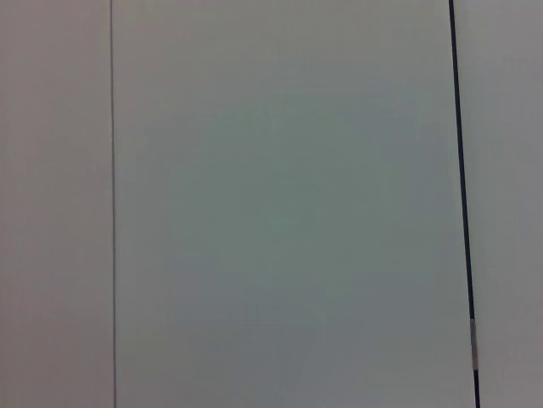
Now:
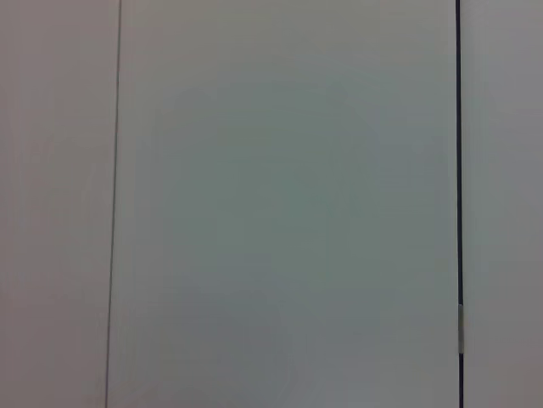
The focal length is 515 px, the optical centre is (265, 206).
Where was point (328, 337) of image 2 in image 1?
[338, 357]
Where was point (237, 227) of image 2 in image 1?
[240, 248]
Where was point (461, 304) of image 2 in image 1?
[472, 318]
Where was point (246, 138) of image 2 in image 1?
[244, 158]
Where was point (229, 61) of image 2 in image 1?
[223, 81]
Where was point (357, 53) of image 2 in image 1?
[352, 67]
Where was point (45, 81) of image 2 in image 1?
[40, 109]
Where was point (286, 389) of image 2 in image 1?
out of view
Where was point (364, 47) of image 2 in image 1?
[359, 60]
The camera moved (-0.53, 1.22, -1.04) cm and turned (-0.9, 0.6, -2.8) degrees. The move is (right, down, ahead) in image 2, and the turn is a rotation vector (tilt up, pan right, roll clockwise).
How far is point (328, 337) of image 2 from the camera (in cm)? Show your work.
In image 1: (338, 357)
Lens distortion: small
Corrected for the turn = (338, 357) rotated by (0.9, -0.6, 2.8) degrees = (325, 351)
Shift in y = 351 − 337 = 14 px
Pixels from centre = 351 − 206 = 145 px
Depth = (focal length × move down − pixels from centre × move ahead) ÷ shift = (515 × 1.22 − 145 × (-1.04)) ÷ 14 = (628.3 − (-150.8)) ÷ 14 = 779.1 ÷ 14 = 55.6 cm
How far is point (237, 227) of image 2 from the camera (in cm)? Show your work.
In image 1: (240, 248)
Lens distortion: small
Corrected for the turn = (240, 248) rotated by (0.9, -0.6, 2.8) degrees = (233, 238)
Shift in y = 238 − 227 = 11 px
Pixels from centre = 238 − 206 = 32 px
Depth = (focal length × move down − pixels from centre × move ahead) ÷ shift = (515 × 1.22 − 32 × (-1.04)) ÷ 11 = (628.3 − (-33.28)) ÷ 11 = 661.58 ÷ 11 = 60.1 cm
